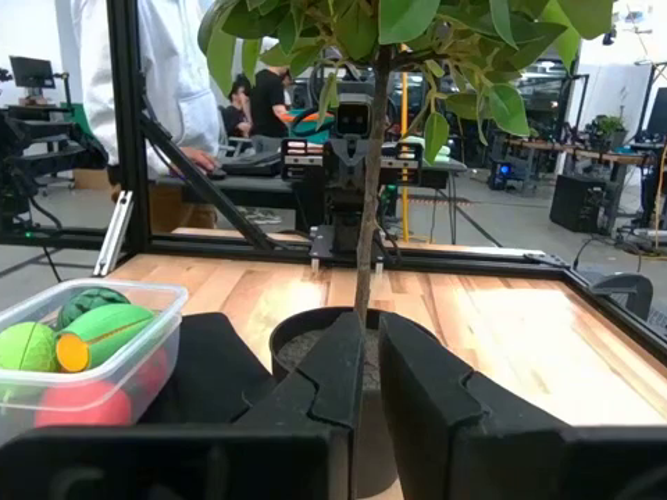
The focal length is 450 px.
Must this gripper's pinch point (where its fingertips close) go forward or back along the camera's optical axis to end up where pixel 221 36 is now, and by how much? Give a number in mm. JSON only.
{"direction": "forward", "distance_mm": 99}

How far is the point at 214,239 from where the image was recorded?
2.676 feet

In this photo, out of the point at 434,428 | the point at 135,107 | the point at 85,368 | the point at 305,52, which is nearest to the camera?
the point at 434,428

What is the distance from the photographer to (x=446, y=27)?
218 millimetres

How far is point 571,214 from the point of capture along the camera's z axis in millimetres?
3924

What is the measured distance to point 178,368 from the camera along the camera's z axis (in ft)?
1.39

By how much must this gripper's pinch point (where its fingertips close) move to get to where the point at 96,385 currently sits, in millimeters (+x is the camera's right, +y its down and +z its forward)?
(-163, 67, 178)

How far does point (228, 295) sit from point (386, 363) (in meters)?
0.55

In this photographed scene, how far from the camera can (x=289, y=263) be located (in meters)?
0.76

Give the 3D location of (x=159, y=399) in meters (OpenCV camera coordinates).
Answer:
(-0.148, 0.127, 0.380)

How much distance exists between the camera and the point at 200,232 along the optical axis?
857 millimetres

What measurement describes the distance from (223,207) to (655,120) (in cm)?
423.7

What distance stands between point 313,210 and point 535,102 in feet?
14.53

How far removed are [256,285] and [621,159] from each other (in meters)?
3.92

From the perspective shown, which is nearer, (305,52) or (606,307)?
(305,52)

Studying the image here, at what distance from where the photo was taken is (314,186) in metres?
1.02

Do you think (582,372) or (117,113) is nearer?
(582,372)

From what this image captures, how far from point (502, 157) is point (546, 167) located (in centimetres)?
48.4

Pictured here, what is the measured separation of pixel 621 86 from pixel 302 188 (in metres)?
4.48

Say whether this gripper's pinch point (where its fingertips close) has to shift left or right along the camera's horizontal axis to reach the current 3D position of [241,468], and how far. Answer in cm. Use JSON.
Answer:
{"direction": "left", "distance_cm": 1.8}

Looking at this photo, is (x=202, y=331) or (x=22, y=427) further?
(x=202, y=331)

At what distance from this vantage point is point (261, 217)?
1.16 meters

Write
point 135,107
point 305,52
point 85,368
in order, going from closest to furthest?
point 305,52 < point 85,368 < point 135,107

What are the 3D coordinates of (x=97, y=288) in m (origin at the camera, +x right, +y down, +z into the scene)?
(-0.210, 0.034, 0.400)

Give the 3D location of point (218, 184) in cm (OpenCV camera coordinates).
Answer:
(-28.8, -16.5, 113.6)

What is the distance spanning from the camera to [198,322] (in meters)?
0.51

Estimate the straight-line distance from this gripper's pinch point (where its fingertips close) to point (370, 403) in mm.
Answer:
174
